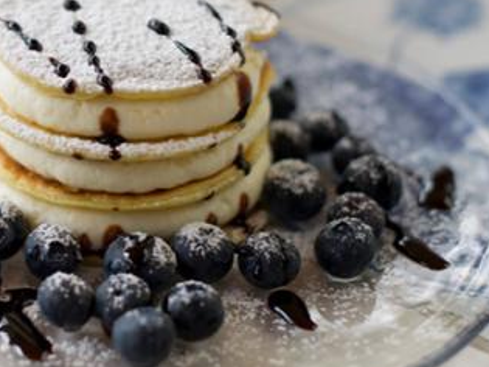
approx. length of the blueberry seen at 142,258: 0.6 inches
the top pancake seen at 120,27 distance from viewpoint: 16.8 inches
